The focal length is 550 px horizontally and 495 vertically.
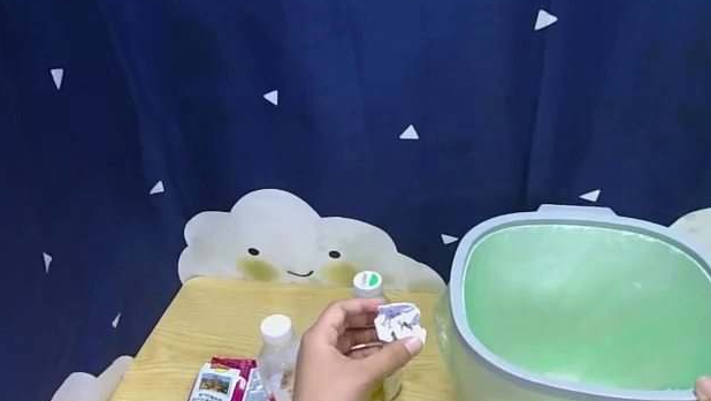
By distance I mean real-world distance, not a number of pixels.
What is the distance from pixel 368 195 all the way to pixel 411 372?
279mm

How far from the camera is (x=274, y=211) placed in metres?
0.815

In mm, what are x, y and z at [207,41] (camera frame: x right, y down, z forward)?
(-172, -205, 647)

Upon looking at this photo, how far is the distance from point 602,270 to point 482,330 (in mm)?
150

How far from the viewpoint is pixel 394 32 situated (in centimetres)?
60.6

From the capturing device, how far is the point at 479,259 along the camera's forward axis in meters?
0.599

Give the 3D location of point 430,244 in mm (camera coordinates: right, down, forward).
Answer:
(109, 73, 806)

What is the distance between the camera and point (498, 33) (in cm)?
59.2

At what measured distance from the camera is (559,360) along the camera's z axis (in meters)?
0.615

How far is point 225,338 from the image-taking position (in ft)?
2.671

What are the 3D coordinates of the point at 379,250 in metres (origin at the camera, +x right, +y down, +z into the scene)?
(0.036, 0.084, 0.825)

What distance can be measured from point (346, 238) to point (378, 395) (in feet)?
0.957

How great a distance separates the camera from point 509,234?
0.588 meters

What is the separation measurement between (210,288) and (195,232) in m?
0.109

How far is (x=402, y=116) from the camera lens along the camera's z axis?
672 mm

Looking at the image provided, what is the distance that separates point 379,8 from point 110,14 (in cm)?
31.6

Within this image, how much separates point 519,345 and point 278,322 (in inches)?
10.85

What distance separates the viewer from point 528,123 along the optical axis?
650 mm
